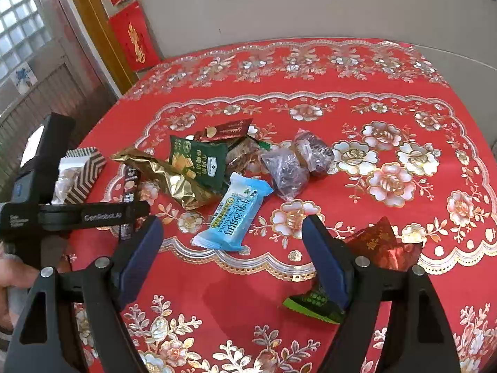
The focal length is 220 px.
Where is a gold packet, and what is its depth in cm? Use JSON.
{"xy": [191, 195], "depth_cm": 22.0}
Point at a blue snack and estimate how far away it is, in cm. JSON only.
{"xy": [234, 215], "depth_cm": 19.3}
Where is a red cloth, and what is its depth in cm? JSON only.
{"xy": [381, 101], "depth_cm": 26.7}
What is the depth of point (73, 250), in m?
0.233
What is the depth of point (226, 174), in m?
0.238
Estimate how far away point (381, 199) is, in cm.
17.7
